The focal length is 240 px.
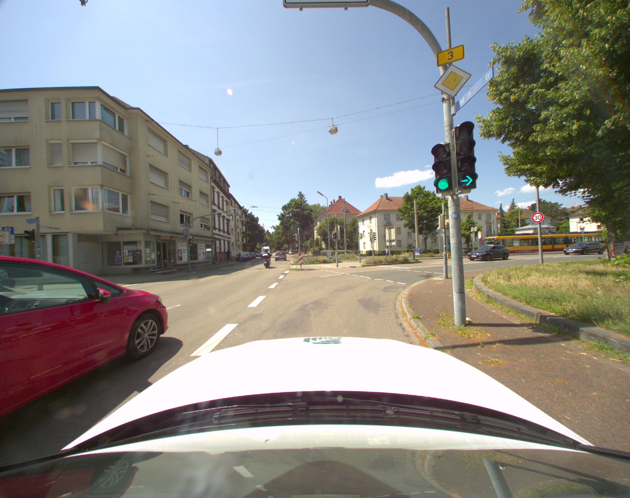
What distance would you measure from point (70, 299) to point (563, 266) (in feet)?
52.4

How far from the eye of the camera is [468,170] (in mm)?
3959

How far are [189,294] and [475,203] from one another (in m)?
70.5

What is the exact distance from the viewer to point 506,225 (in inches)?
2890

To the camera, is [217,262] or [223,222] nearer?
[217,262]

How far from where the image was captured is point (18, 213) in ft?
50.4

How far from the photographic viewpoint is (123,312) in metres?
3.03

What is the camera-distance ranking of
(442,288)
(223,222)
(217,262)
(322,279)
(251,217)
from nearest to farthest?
1. (442,288)
2. (322,279)
3. (217,262)
4. (223,222)
5. (251,217)

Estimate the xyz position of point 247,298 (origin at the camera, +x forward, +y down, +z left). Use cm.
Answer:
(743, 159, 227)

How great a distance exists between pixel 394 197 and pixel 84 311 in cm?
6095

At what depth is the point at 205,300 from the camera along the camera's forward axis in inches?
291

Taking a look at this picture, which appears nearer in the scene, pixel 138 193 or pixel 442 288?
pixel 442 288

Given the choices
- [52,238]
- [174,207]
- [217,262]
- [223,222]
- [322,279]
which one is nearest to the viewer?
[322,279]

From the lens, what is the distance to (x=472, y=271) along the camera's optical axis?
42.6 ft

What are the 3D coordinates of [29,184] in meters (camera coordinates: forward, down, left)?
(15.19, -3.98, 18.68)

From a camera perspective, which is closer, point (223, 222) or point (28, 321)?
point (28, 321)

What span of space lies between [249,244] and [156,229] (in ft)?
189

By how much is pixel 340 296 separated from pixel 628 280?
24.2ft

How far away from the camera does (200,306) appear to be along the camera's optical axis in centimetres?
662

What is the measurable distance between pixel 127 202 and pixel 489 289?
22.4 m

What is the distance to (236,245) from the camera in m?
49.7

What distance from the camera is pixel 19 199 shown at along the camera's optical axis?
15475 millimetres

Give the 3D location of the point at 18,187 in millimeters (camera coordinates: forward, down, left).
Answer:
(15139, -3821, 19348)
